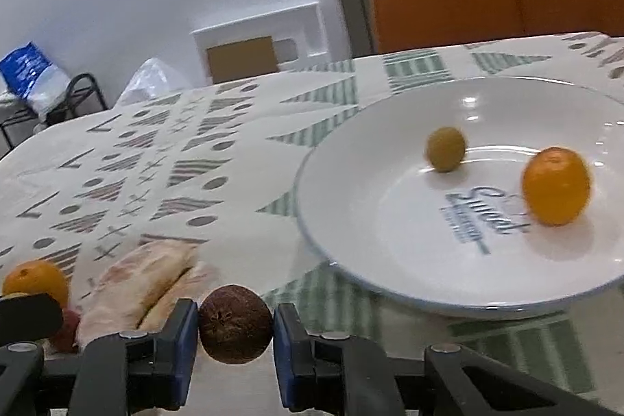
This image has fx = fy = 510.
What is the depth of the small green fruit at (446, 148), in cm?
29.3
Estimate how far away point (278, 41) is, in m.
1.69
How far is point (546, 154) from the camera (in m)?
0.22
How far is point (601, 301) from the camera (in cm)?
18.1
